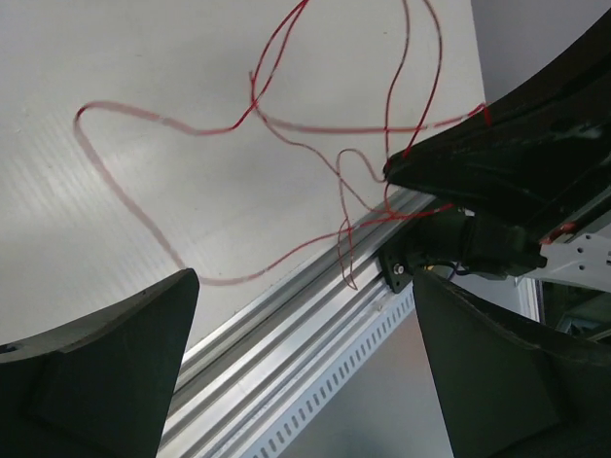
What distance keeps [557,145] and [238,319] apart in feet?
0.947

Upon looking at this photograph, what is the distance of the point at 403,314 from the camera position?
1.744ft

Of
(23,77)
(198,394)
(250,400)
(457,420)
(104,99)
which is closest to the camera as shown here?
(457,420)

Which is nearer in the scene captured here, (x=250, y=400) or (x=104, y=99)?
(x=104, y=99)

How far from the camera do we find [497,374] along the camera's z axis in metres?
0.082

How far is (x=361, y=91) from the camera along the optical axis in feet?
1.440

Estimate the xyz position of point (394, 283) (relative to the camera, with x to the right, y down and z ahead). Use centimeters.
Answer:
(11.3, 7.1, 49.4)

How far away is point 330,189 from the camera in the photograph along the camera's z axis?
421 mm

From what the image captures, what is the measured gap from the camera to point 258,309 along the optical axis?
0.373 meters

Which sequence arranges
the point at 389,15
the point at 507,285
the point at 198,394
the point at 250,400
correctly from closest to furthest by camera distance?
the point at 198,394 → the point at 250,400 → the point at 389,15 → the point at 507,285

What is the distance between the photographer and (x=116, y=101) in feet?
0.902

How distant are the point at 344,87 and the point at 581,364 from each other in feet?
1.327

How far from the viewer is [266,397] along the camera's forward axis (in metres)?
0.385

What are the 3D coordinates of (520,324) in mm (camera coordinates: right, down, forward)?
(50, 22, 88)

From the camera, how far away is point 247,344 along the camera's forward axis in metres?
0.367

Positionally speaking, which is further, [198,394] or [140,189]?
[198,394]

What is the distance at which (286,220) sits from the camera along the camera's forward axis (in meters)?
0.386

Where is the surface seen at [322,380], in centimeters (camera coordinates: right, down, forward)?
(1.7, 17.6, 43.6)

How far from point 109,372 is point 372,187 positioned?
1.348ft

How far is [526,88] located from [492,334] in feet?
0.482

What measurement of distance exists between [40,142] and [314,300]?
11.33 inches

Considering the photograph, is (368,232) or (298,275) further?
(368,232)

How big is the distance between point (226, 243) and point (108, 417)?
263 mm
